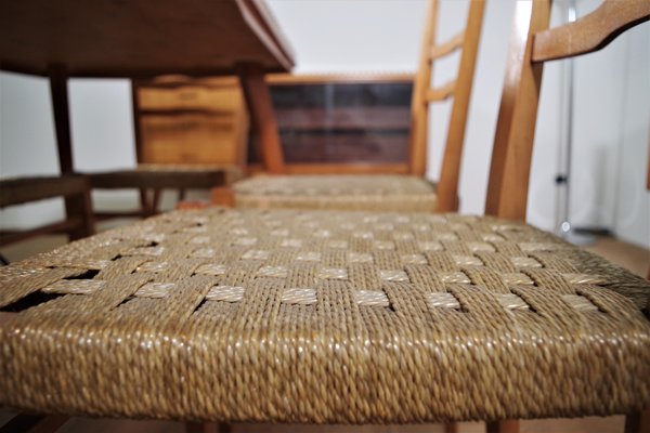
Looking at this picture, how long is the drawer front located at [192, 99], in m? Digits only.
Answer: 0.46
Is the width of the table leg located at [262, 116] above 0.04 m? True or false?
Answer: True
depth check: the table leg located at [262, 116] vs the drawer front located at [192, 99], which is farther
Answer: drawer front
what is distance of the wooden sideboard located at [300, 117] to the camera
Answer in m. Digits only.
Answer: 2.20
